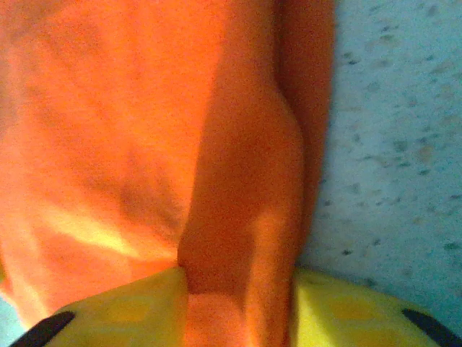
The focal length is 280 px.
Query: Shift needed to aim at the orange cloth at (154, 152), excluding any forward motion? I need it in mm. Format: JSON Positive means right and up.
Result: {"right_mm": -28, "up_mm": 37}
Query: how far till the fingertips are even with the orange cloth
I need it in mm. Format: JSON
Result: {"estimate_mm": 22}
